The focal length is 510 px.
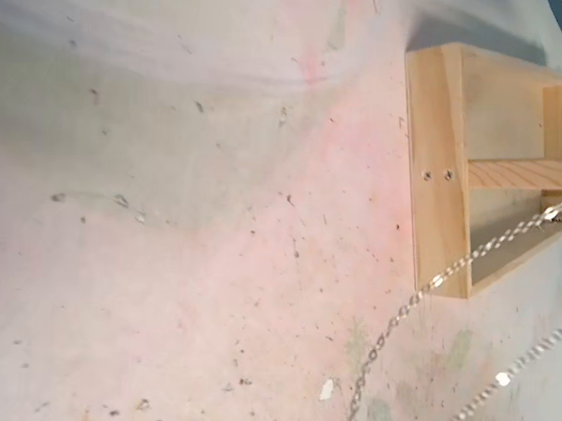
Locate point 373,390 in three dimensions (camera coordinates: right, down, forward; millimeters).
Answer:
(57, 101, 304)

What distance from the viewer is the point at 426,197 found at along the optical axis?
326mm

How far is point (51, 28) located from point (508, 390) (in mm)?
473

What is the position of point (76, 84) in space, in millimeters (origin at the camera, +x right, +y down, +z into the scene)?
(-64, -38, 177)

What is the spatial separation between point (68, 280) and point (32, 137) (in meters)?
0.043

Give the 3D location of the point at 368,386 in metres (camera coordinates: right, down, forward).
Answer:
(0.053, 0.098, 0.301)

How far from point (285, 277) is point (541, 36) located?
0.445 meters

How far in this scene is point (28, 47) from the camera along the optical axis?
16.7 centimetres

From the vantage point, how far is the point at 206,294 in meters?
0.216

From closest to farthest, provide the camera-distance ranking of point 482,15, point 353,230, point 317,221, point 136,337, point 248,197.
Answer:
point 136,337 → point 248,197 → point 317,221 → point 353,230 → point 482,15

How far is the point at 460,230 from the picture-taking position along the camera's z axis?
312 mm

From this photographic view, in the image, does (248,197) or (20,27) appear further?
(248,197)

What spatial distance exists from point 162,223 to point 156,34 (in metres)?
0.065

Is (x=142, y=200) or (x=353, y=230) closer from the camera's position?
(x=142, y=200)

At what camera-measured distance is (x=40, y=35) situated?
6.64 inches

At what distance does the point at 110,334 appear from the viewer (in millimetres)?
188

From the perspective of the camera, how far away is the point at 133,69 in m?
0.190

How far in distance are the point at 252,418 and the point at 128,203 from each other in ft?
0.356

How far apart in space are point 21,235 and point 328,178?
146 millimetres

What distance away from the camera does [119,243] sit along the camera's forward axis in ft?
0.621

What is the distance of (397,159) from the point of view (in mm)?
317

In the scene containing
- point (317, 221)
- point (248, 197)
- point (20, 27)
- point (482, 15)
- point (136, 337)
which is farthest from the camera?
point (482, 15)

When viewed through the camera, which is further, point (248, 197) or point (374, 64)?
point (374, 64)
